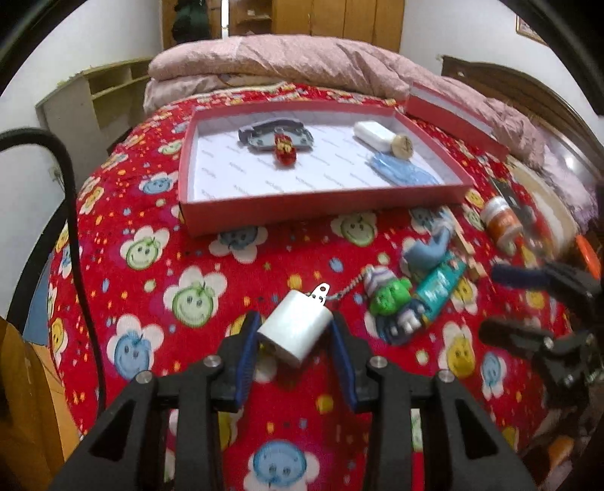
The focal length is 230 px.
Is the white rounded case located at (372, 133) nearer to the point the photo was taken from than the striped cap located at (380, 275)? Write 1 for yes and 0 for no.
0
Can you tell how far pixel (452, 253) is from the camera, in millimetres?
About 151 mm
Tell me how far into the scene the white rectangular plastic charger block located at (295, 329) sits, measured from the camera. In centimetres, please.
About 10.1 cm
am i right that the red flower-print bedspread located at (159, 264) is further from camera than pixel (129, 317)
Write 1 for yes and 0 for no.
1
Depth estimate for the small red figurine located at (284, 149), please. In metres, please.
About 0.191 m
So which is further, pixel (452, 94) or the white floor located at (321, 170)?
Pixel (452, 94)
